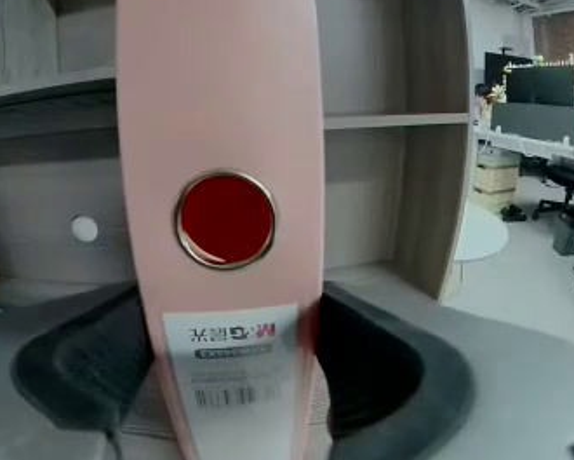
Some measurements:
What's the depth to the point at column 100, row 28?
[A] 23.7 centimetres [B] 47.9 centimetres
A

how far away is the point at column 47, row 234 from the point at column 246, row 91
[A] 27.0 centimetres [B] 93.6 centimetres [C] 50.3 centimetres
C

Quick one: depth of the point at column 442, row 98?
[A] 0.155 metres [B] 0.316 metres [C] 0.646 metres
B

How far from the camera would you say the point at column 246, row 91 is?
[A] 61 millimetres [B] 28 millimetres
A

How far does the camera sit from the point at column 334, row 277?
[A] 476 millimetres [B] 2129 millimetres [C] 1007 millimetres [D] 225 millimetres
A

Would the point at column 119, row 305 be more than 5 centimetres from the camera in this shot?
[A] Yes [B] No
A

